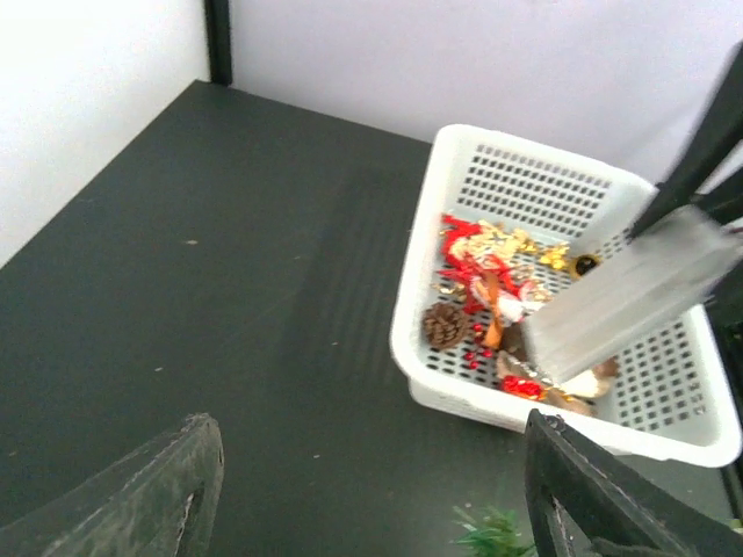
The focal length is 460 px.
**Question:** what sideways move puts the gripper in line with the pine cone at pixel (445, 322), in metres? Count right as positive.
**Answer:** 0.062

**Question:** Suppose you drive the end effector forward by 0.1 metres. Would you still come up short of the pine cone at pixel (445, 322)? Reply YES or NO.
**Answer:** YES

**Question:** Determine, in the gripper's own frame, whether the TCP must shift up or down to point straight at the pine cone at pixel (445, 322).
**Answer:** down

